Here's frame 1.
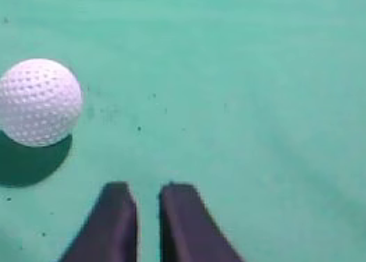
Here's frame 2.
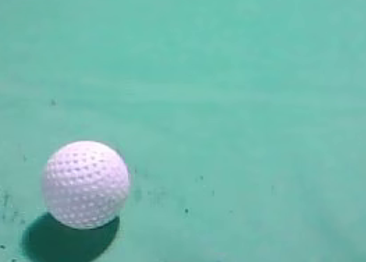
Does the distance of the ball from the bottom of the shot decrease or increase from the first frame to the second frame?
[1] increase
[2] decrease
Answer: 2
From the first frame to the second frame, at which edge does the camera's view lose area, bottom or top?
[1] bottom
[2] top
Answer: 1
